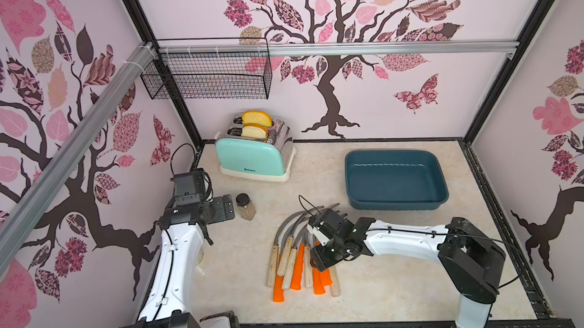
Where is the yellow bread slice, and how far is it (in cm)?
(257, 117), 102.7 cm
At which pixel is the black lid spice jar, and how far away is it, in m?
(248, 212), 0.957 m
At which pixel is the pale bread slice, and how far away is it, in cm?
(249, 131), 99.6 cm
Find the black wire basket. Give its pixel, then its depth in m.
(171, 76), 0.994 m
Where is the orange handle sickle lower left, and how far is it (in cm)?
(279, 289), 83.1 cm
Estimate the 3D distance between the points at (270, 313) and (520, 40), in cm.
114.7
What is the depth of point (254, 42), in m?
0.94
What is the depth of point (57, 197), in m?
0.57
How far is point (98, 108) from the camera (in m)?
0.70
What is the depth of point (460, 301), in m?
0.58
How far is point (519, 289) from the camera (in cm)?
84.4
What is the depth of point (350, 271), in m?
0.88
